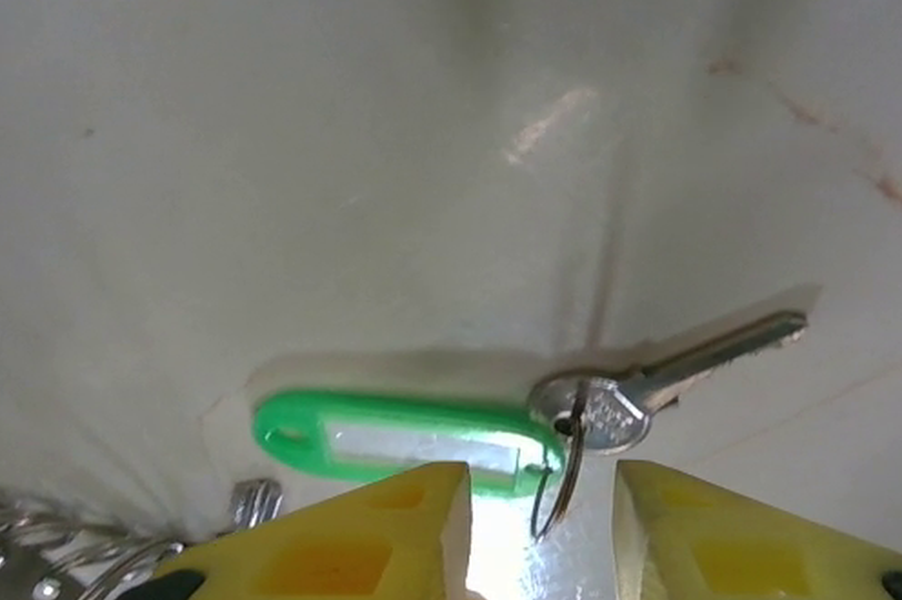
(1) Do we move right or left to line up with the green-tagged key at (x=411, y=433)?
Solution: left
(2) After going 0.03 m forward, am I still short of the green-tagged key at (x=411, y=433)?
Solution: no
